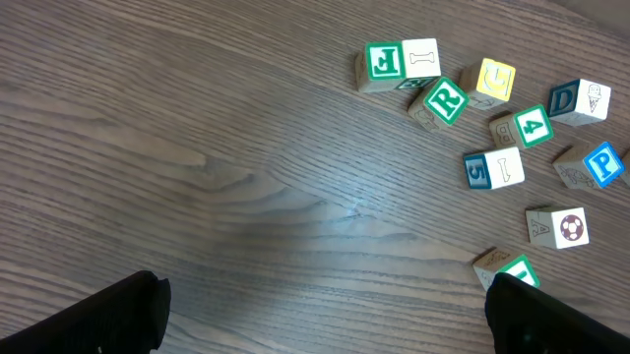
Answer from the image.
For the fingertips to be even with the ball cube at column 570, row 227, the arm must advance 145 millimeters.
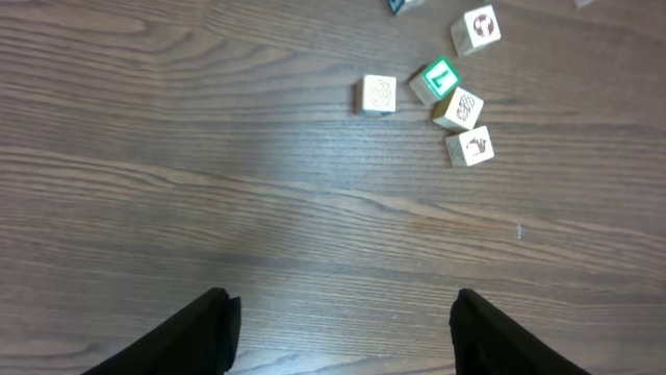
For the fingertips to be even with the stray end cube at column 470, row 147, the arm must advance 229 millimeters.
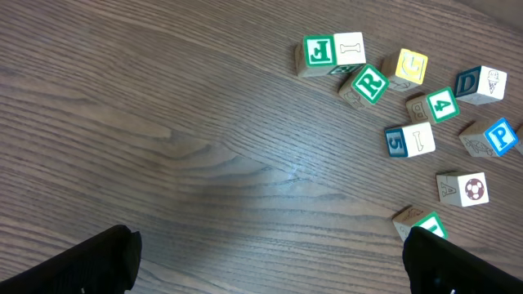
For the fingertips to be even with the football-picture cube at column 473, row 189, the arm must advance 146 millimeters.
